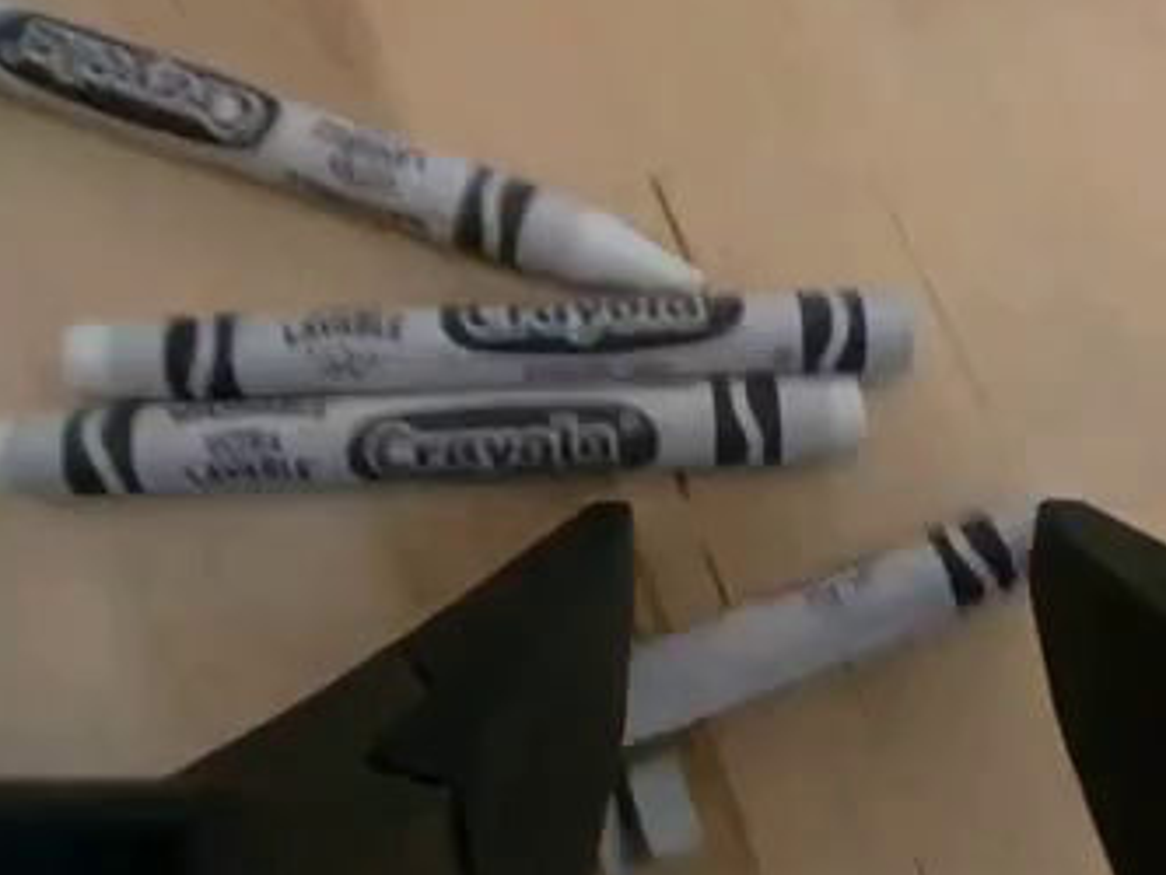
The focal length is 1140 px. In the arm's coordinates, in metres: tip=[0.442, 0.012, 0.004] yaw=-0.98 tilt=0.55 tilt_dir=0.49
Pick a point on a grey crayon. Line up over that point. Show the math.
Grey crayon: at (817, 628)
Going straight down, the gripper lands at: (846, 540)
Gap right in the picture ~ -0.003 m
Gap up in the picture ~ -0.009 m
Picture right, in the arm's axes = (cos(yaw), sin(yaw)) = (cos(-0.98), sin(-0.98)) = (0.557, -0.830)
Picture up, in the arm's axes = (-sin(yaw), cos(yaw)) = (0.830, 0.557)
Move = gap right * picture right + gap up * picture up = -0.003 * (0.557, -0.830) + (-0.009) * (0.830, 0.557) = (-0.009, -0.003) m
Goal = tip + move = (0.442, 0.012) + (-0.009, -0.003) = (0.433, 0.009) m
Length of the move = sqrt((-0.009)**2 + (-0.003)**2) = 0.009 m
Lined up before the move (within 0.02 m)? 0.009 < 0.02, so yes
